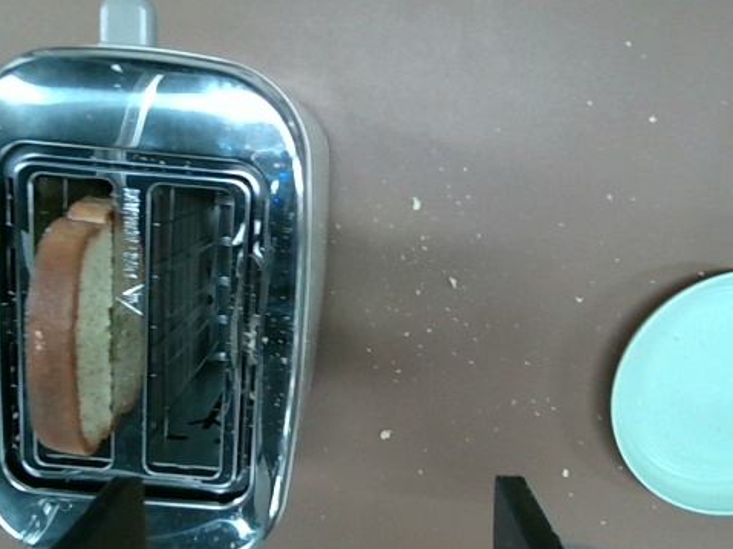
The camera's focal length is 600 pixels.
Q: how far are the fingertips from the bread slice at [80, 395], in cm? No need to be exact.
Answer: 12 cm.
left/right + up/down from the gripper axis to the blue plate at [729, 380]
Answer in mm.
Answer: Right by 302 mm, down by 55 mm.
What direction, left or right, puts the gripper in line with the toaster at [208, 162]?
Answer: Left.
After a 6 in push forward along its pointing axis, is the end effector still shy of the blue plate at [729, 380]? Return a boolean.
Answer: True
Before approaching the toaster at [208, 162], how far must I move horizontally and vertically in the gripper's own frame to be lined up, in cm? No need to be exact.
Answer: Left by 5 cm, up by 10 cm.
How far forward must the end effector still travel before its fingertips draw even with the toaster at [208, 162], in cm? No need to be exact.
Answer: 10 cm.
